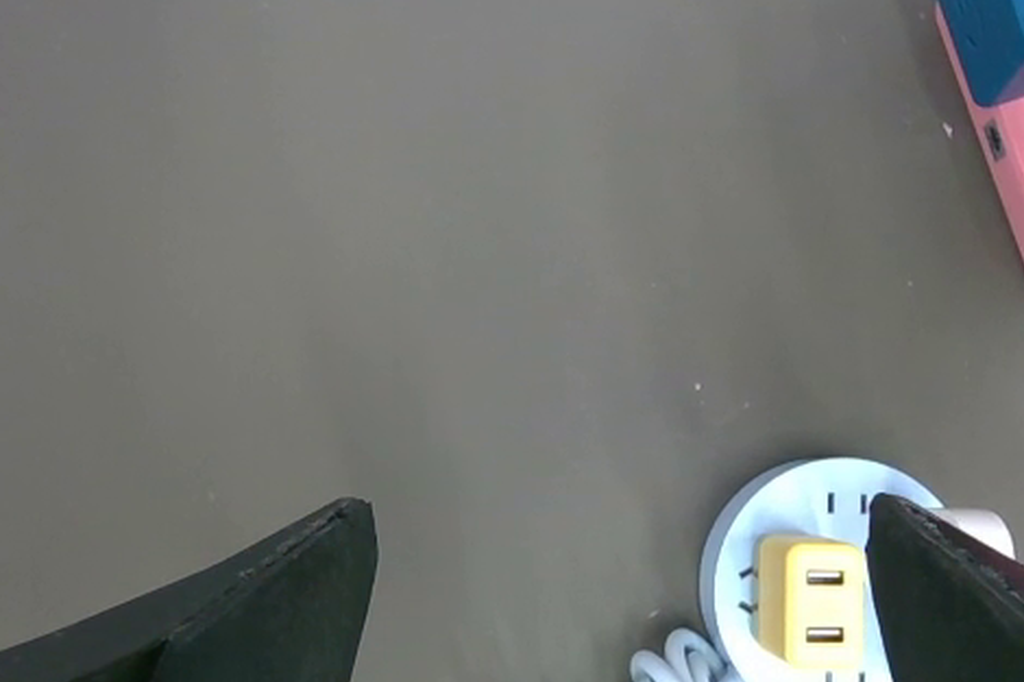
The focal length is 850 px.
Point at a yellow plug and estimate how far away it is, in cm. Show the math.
Position in the image: (811, 580)
Endpoints: (812, 539), (812, 667)
Size in the image = 667 - 539 = 128 px
True size ≈ 4.0 cm
Distance from the camera = focal length * true size / size in the image = 850 * 4.0 / 128 = 26.6 cm
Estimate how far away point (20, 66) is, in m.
0.34
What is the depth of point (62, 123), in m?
0.34
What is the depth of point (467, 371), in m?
0.34
